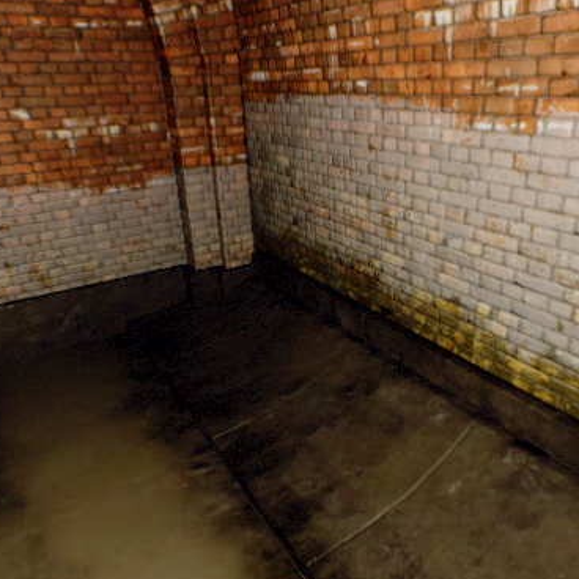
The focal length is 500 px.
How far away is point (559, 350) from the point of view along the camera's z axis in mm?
2666

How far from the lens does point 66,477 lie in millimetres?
3583

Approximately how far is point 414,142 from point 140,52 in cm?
305

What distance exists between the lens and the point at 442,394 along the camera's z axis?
3.36 m

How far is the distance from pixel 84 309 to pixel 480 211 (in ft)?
13.3

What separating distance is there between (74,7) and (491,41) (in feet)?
12.2

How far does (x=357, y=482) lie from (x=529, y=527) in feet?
3.27

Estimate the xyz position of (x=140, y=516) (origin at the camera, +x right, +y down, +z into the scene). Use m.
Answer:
(-0.90, 1.41, 3.21)

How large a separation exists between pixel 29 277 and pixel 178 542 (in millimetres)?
3159

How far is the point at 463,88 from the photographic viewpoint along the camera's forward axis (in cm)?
278

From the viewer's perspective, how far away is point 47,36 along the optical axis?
451cm

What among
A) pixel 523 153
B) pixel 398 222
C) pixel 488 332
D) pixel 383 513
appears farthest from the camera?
pixel 398 222

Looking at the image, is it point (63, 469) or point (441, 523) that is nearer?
point (441, 523)

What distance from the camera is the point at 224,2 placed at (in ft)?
15.3

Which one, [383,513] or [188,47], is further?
[188,47]

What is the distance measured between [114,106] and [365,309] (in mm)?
3085

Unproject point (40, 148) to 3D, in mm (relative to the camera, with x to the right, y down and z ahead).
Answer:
(-2224, -1272, 4742)

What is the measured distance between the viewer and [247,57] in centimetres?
481

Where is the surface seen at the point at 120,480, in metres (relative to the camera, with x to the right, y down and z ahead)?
(-1.13, 1.29, 3.51)

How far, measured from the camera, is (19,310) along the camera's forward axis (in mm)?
4999

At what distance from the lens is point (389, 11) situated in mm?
3090

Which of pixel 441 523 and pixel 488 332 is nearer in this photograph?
pixel 441 523

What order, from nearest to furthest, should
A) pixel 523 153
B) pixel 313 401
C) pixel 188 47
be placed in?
1. pixel 523 153
2. pixel 313 401
3. pixel 188 47
